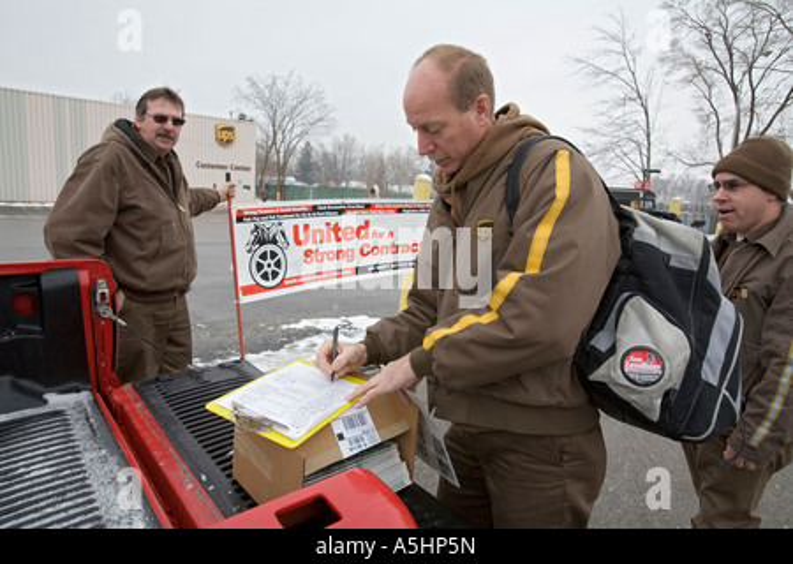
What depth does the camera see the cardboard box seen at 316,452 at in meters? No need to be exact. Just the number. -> 1.0
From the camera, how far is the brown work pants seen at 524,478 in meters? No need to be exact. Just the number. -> 1.2
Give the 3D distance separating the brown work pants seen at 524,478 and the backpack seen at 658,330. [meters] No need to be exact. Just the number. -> 0.4
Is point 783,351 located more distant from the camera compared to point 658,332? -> yep
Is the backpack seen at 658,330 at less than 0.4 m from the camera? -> nope
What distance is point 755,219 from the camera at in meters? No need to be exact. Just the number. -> 1.7
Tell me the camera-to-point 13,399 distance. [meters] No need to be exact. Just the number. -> 1.3
